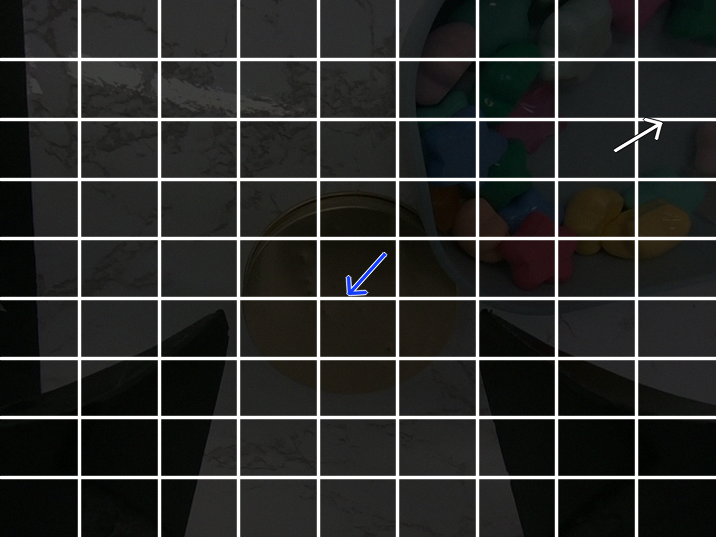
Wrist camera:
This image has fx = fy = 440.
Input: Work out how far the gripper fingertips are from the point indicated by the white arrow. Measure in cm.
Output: approximately 12.7 cm
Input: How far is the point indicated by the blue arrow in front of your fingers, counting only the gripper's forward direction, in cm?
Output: approximately 1.5 cm
